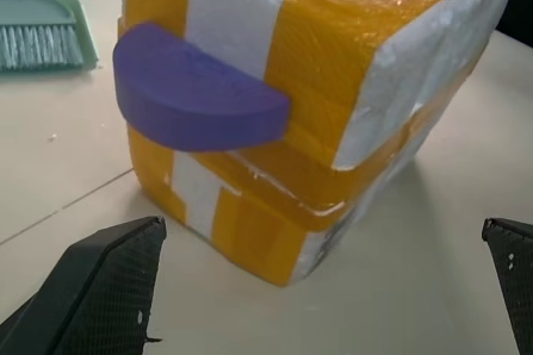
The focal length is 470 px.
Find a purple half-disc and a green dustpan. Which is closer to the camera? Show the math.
Purple half-disc: at (199, 88), depth ≈ 20.7 cm
Green dustpan: at (1, 29), depth ≈ 41.6 cm
Depths: 20.7 < 41.6
Closer to the camera: purple half-disc
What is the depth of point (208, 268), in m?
0.314
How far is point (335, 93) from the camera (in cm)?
19.6
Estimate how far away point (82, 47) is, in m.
0.433
